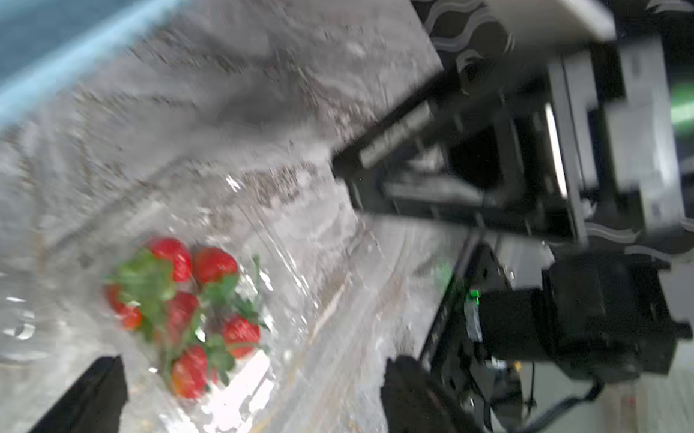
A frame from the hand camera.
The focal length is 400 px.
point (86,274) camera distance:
183 mm
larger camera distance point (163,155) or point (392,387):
point (163,155)
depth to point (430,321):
420 mm
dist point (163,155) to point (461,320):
332 mm
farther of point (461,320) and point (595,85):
point (461,320)
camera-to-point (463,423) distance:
86 mm
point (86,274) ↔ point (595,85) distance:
232 mm
